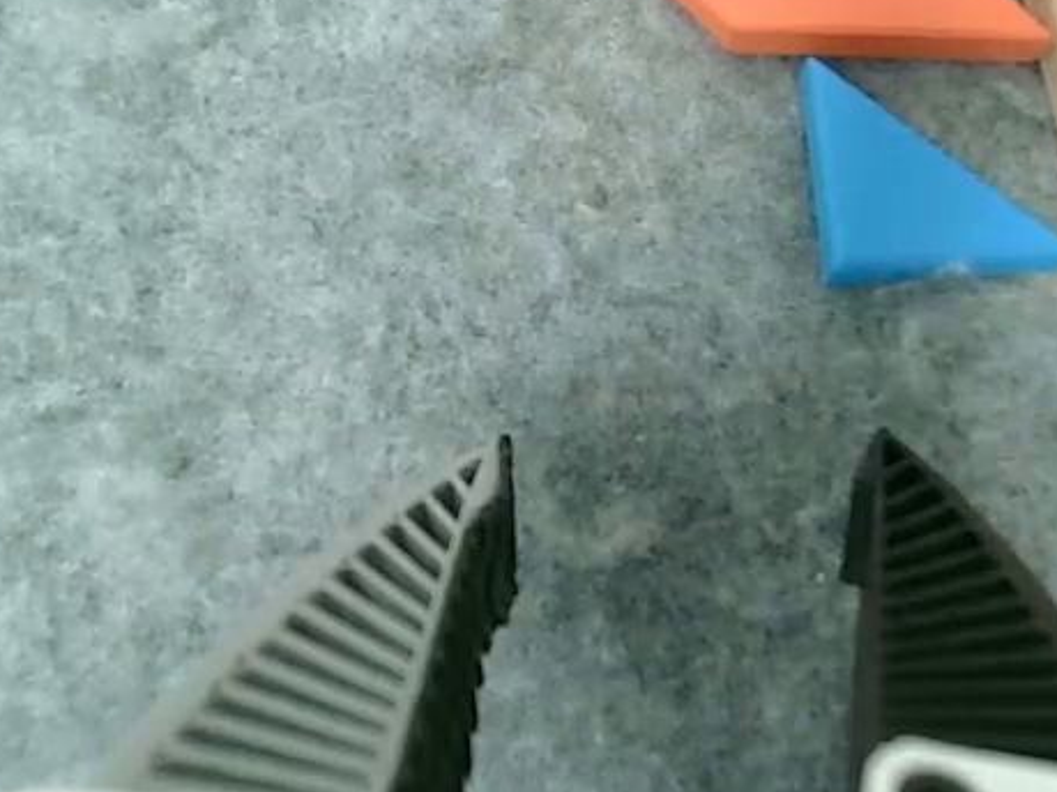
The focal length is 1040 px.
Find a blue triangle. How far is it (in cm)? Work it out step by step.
Position in the image: (894, 194)
Edges: (847, 287), (945, 153)
Span in the image = sqrt((945 - 847)^2 + (287 - 153)^2) = 166 px
Real span: about 2.3 cm
Depth = focal length * real span / span in the image = 1040 * 2.3 / 166 = 14.4 cm
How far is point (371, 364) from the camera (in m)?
0.153
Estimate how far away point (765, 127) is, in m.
0.160
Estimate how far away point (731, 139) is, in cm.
15.9
